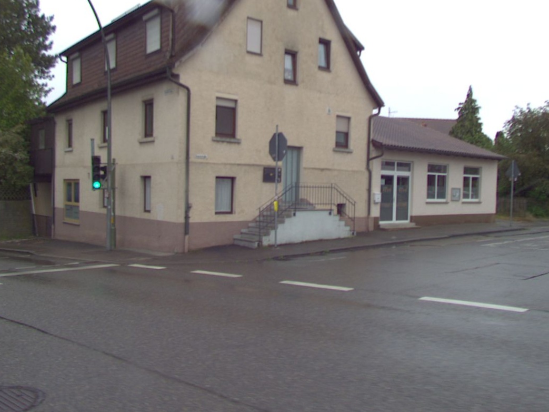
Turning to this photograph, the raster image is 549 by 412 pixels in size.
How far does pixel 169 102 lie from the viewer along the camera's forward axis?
16.4 m

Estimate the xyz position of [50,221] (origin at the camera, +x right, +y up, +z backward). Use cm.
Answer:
(-1202, -79, -2789)

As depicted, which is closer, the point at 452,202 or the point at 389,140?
the point at 389,140

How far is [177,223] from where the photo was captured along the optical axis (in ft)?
52.7

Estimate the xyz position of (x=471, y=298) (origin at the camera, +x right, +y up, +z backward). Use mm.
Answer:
(3170, -1444, -8516)

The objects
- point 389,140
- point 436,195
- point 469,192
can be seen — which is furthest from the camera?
point 469,192

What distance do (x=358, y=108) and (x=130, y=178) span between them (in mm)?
9281

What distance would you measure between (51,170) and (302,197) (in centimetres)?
1326

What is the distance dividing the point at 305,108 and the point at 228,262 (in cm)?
710

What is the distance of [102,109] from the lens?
20.6 metres

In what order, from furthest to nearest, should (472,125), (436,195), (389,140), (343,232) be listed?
(472,125) → (436,195) → (389,140) → (343,232)

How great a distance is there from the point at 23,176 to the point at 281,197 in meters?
16.0

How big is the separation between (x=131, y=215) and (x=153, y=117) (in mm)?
3633

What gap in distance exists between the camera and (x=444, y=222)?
2532cm

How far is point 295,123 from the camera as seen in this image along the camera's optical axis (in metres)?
19.0

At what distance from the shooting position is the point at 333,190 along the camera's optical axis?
66.8 feet

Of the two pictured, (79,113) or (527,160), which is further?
(527,160)

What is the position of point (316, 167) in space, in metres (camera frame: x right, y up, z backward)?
(1.57, 1.41, -19.80)

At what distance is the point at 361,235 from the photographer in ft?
69.7

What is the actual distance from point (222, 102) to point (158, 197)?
12.0 feet

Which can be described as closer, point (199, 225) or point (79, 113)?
point (199, 225)

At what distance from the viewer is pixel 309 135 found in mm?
19487

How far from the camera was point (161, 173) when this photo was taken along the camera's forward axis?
16743 millimetres
